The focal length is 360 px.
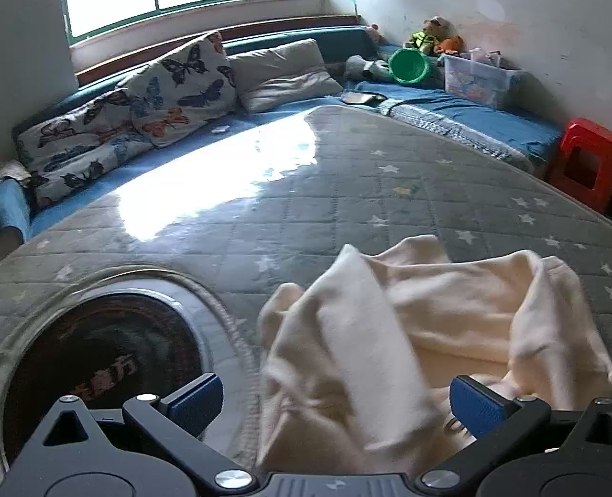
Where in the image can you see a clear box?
(479, 80)

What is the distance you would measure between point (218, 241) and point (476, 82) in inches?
71.31

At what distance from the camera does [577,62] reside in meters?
1.239

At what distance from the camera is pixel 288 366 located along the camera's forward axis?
0.205 meters

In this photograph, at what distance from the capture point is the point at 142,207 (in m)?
0.441

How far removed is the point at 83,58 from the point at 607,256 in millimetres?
2655

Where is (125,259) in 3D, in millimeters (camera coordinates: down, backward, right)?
(7, -358, -200)

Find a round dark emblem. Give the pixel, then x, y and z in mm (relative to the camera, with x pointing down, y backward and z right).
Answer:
[106,357], at (87, -262, -174)

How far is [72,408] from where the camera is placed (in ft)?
0.250

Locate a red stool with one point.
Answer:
[584, 161]

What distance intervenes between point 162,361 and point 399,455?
19.6cm

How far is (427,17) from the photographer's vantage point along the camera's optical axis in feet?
6.173

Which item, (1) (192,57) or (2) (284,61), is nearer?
(1) (192,57)

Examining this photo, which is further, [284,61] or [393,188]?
[284,61]

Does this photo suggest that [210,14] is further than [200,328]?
Yes

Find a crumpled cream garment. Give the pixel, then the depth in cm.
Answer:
[455,318], 23.4 cm

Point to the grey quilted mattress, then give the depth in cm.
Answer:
(384, 185), 42.7 cm

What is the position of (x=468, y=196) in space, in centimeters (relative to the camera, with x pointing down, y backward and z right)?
(-6.8, -40.1, 19.7)

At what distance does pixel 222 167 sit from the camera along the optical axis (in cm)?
49.7

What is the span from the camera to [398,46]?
213.0cm

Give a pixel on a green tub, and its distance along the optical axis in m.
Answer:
(410,65), 1.886 m

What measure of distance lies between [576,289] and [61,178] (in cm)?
165.5

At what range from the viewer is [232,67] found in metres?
1.686
